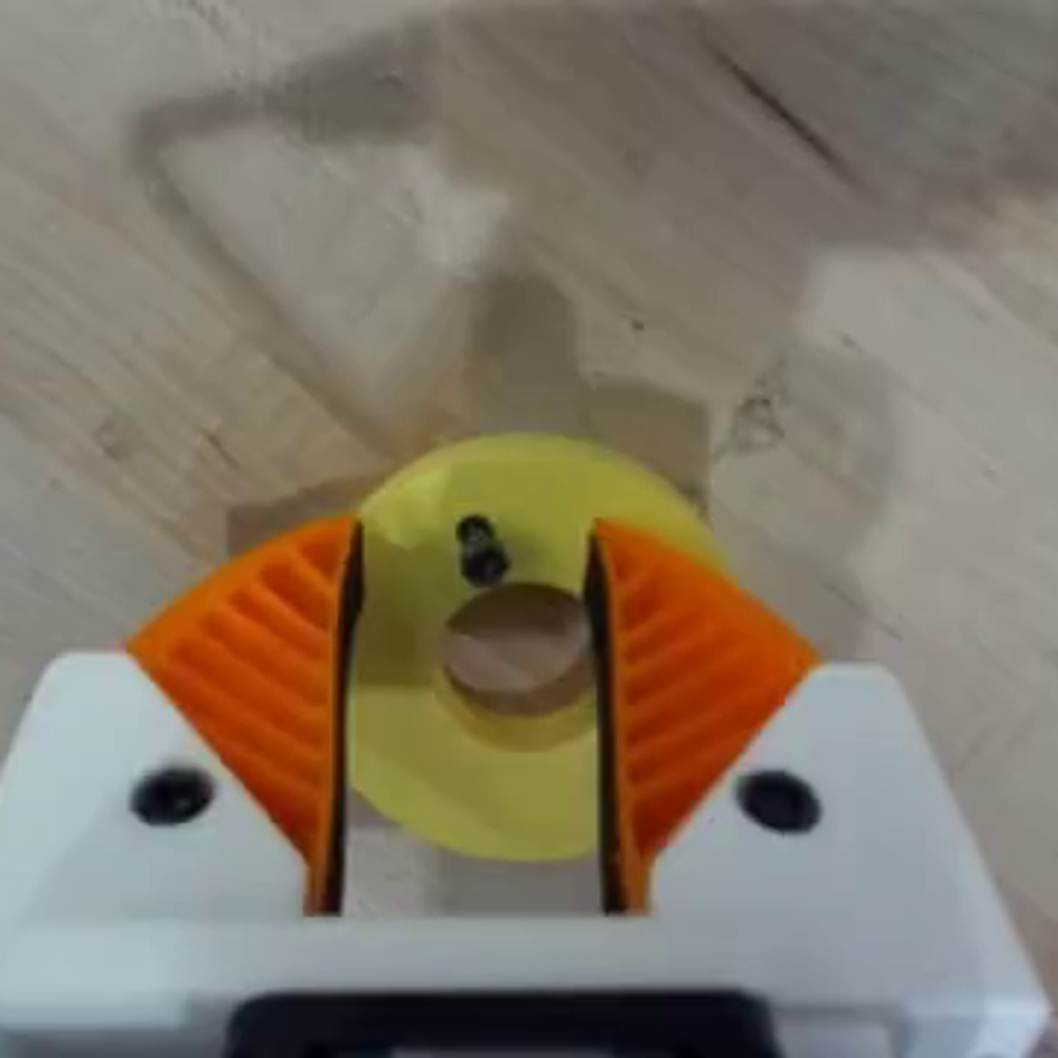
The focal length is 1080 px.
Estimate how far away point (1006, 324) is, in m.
0.210
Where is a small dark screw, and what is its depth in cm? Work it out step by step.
Pixel: (480, 551)
Endpoints: (462, 519), (495, 584)
Size in pixels = sqrt((495 - 462)^2 + (584 - 519)^2) = 73 px
Real size: about 1.4 cm
Depth = focal length * real size / size in pixels = 1080 * 1.4 / 73 = 20.7 cm
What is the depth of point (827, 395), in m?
0.215
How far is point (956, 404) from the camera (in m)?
0.215
